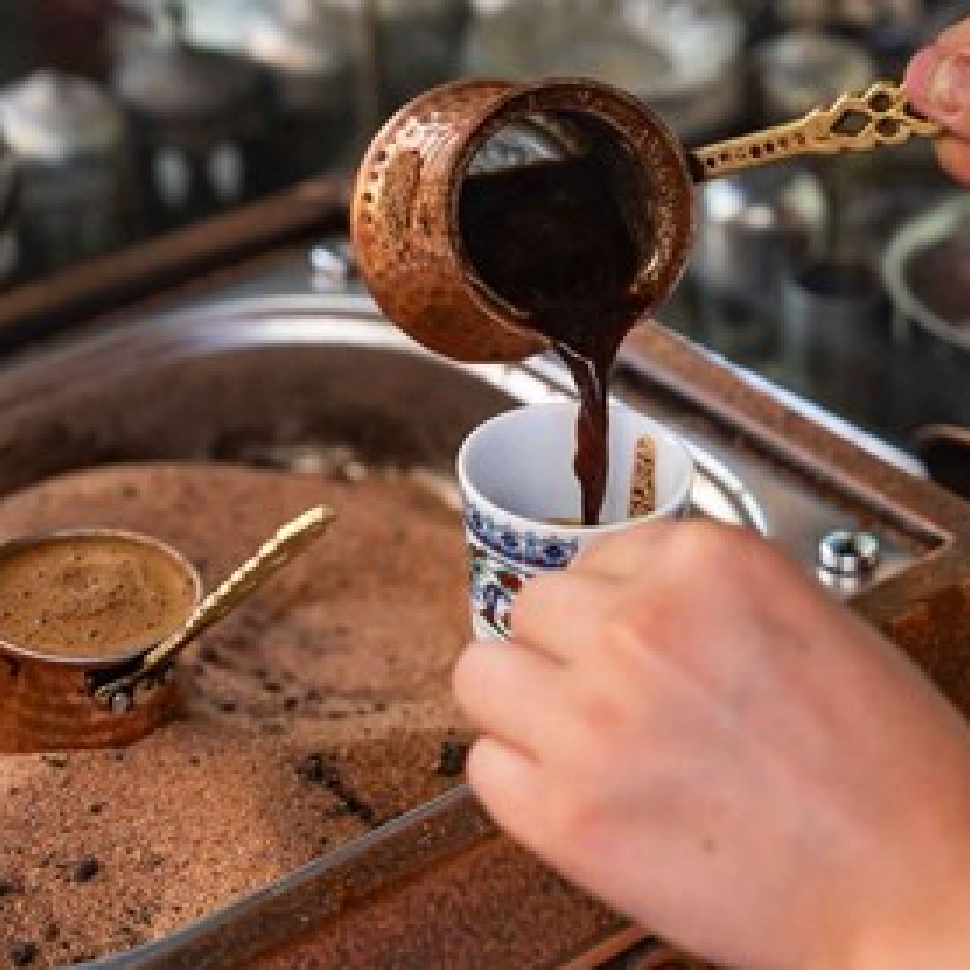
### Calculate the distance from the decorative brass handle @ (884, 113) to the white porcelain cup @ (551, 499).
14.1 cm

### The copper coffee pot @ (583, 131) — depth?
91.1 cm

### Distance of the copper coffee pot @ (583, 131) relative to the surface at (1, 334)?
30.5 cm

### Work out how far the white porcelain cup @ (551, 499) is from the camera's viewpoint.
93.4 cm

